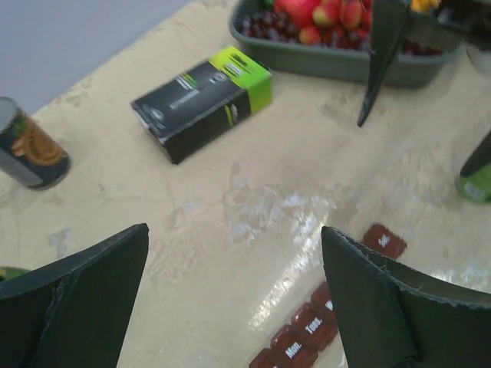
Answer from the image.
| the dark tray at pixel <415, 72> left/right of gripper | right |
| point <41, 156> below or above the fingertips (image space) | above |
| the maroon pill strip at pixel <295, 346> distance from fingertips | 7.0 inches |
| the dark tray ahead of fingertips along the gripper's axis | 12.1 inches |
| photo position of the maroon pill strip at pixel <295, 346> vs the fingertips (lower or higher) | lower |
